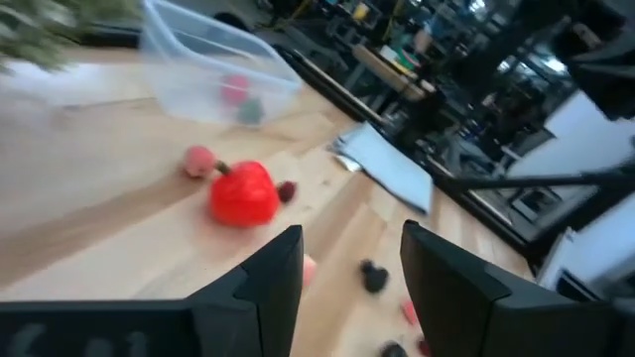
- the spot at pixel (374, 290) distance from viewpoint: 0.33 m
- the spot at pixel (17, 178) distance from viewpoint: 0.22 m
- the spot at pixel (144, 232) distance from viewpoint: 0.24 m
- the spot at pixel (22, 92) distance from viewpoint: 0.27 m
